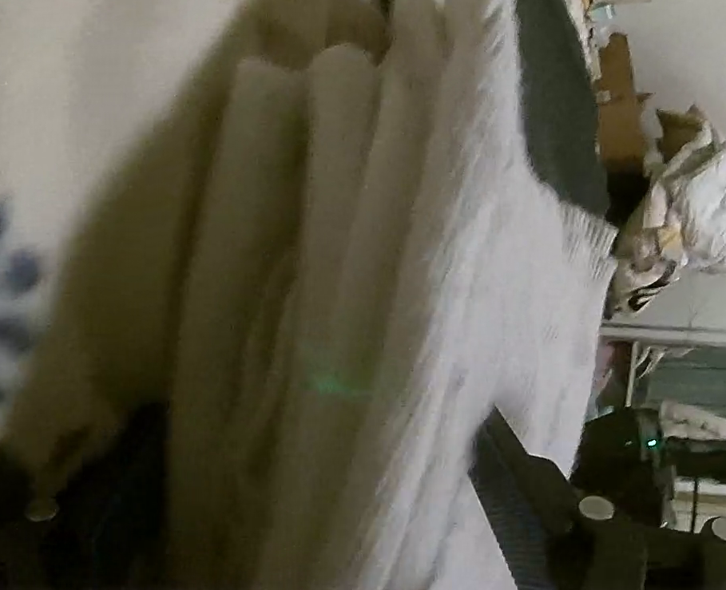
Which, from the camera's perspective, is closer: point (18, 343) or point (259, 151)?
point (18, 343)

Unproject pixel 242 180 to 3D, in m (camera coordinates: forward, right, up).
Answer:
(0.100, -0.026, 0.025)

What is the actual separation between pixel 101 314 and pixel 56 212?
21 millimetres

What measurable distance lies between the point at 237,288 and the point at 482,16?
0.276 ft

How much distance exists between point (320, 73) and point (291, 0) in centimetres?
3.6

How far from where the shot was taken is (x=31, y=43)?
0.062 m

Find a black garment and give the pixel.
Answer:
(543,38)

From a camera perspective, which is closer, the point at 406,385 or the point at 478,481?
the point at 406,385

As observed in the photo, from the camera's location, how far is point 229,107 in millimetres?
101

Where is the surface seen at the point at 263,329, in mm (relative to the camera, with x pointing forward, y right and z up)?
(99, -20, -7)

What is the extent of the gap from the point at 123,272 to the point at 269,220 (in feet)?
0.109

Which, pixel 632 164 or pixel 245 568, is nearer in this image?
pixel 245 568

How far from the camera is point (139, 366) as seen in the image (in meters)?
0.089

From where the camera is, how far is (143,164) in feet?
0.283

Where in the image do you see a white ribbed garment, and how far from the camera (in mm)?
[392, 256], 91 mm

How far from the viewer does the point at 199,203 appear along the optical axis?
0.327 feet

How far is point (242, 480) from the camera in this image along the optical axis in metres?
0.093

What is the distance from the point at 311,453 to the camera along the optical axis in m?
0.087

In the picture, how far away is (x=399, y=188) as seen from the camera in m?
0.094
